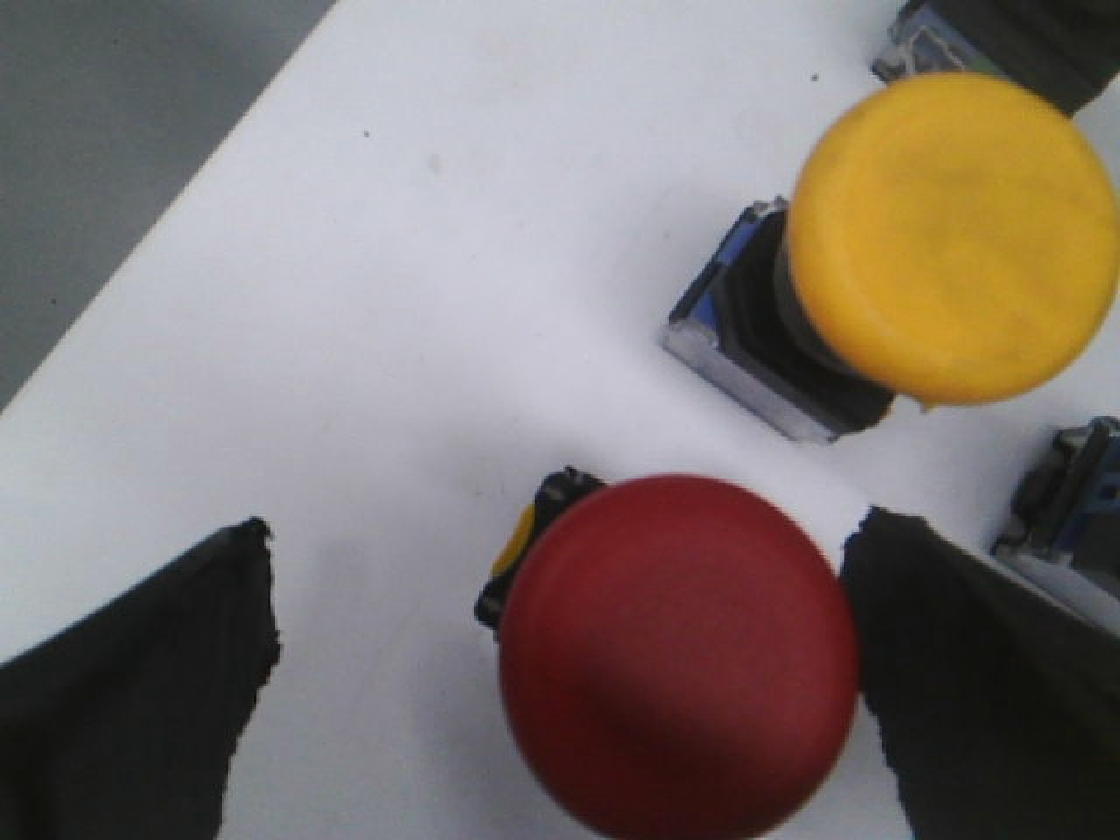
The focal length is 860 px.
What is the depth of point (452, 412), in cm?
16.6
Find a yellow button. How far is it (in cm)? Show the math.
Position in the image: (954, 235)
Edges: (953, 74), (953, 403)
Apparent size = 403 - 74 = 329 px
Actual size ≈ 3.8 cm
Distance = focal length * actual size / apparent size = 860 * 3.8 / 329 = 9.9 cm
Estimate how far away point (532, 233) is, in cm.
17.1
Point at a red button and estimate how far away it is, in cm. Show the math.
Position in the image: (678, 637)
Edges: (501, 658), (856, 658)
Apparent size = 856 - 501 = 355 px
Actual size ≈ 3.8 cm
Distance = focal length * actual size / apparent size = 860 * 3.8 / 355 = 9.2 cm
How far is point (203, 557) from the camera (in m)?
0.097
